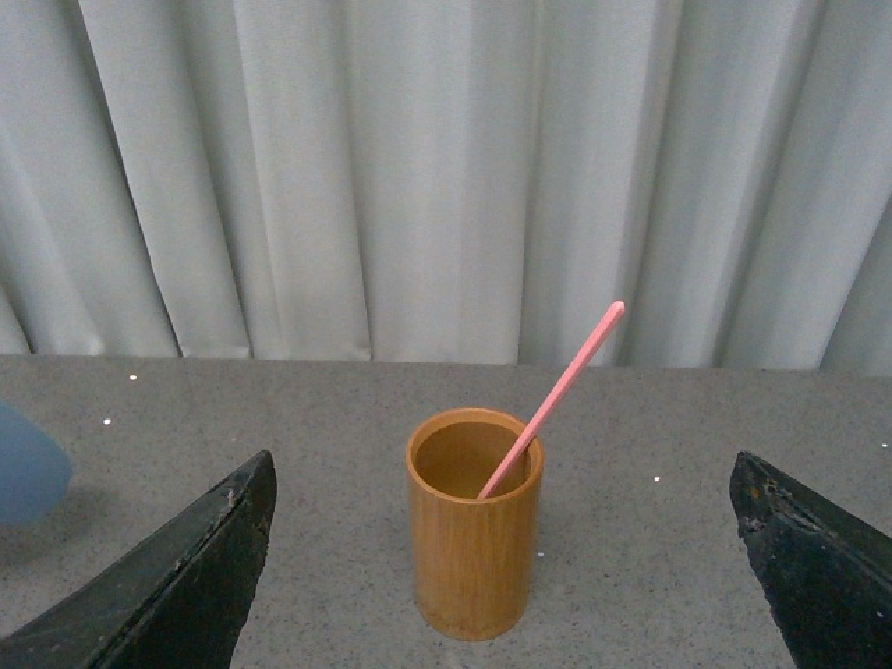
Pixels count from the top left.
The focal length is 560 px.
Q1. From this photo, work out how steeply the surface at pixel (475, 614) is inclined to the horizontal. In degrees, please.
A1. 90

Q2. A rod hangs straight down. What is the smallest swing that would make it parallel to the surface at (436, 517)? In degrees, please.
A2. 1

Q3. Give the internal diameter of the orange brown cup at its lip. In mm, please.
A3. 75

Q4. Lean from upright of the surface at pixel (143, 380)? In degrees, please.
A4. 90

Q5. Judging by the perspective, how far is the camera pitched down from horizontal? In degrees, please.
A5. 31

